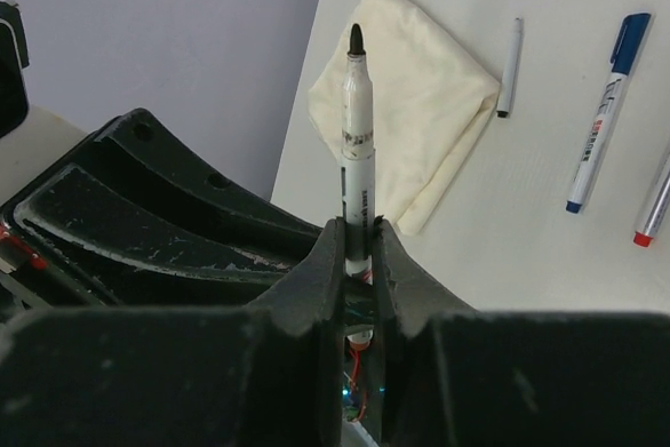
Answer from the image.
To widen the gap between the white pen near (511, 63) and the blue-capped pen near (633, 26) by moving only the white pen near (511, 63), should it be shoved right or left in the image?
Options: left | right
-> left
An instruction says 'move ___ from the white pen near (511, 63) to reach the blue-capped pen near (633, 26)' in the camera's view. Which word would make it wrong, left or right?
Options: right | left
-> left
